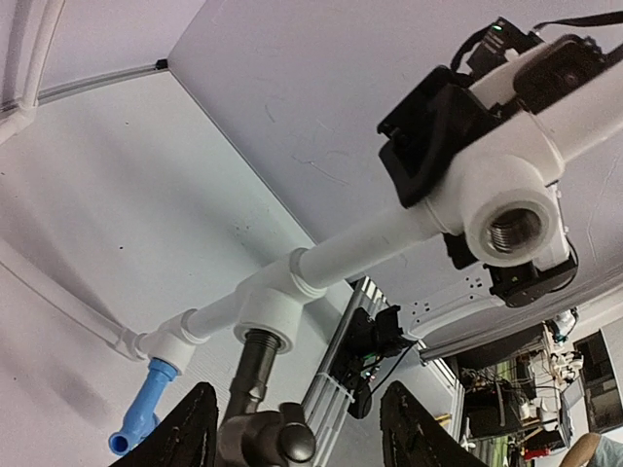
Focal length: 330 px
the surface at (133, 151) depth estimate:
53.4 cm.
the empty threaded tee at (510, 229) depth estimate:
11.2 cm.
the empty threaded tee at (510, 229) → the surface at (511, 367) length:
360.6 cm.
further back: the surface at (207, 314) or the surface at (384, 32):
The surface at (384, 32).
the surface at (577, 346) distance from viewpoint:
362.9 cm.
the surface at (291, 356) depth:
57.1 cm.
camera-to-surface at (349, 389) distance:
60.7 cm.
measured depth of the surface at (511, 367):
271.9 cm.
